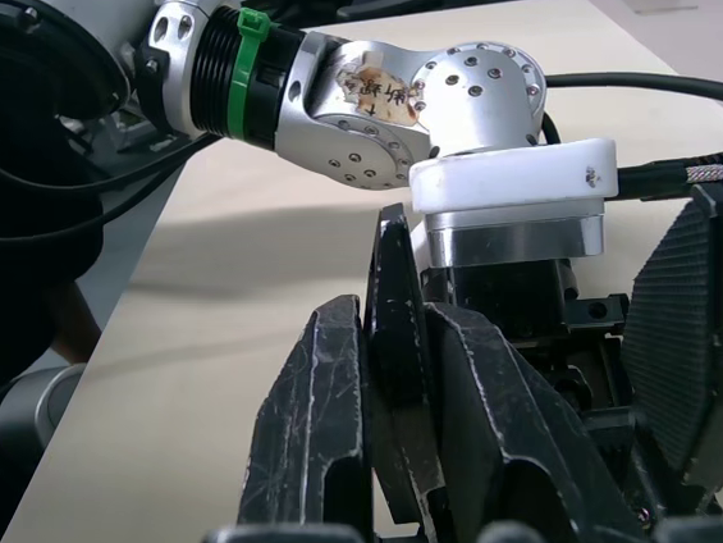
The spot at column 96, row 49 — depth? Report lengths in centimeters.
19.7 cm
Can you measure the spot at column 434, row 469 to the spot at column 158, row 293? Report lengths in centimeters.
22.6 cm
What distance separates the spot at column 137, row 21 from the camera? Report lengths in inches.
8.1 in
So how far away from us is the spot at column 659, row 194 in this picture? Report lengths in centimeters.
12.5 cm
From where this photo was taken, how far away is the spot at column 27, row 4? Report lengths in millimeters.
186 mm
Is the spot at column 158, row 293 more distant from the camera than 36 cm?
No
